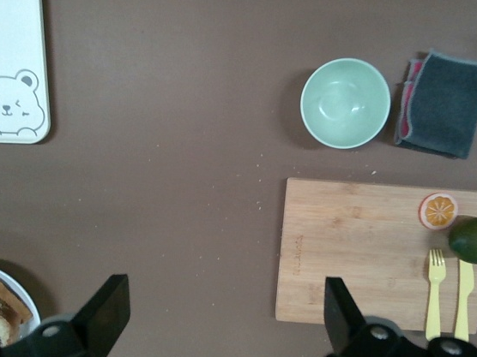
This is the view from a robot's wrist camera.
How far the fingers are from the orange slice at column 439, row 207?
Measured at the fingertips, my distance to the orange slice at column 439, row 207 is 44.4 cm.
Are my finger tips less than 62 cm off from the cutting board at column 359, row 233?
Yes.
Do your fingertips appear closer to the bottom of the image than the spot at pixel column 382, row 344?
No.
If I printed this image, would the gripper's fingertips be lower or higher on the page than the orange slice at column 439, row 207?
The gripper's fingertips are lower in the image.
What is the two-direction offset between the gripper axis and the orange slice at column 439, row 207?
To center the orange slice at column 439, row 207 on the tool axis, the gripper moves 29.7 cm right and 4.4 cm down.
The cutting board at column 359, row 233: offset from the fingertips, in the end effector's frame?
The TCP reaches the cutting board at column 359, row 233 after a tool-frame translation of 17.9 cm right, 8.7 cm down and 33.8 cm forward.
